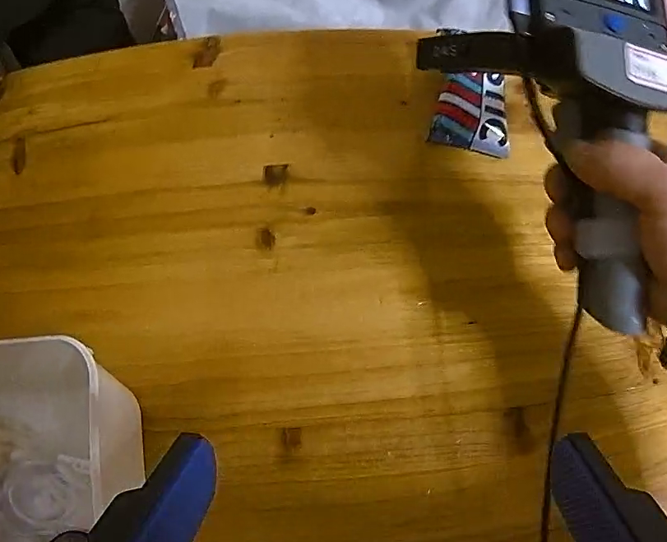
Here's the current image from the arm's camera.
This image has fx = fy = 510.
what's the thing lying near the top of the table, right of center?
It's a small flat item with red, white and teal stripes and dark lettering on a light band.
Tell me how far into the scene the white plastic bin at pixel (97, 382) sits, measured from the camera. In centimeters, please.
19.7 cm
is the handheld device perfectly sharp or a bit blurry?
a bit blurry
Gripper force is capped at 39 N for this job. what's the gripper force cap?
39 N
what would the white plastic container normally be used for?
It's normally used for holding or storing small items.
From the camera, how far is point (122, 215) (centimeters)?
32.6 cm
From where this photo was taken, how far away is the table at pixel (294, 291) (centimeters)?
30.9 cm
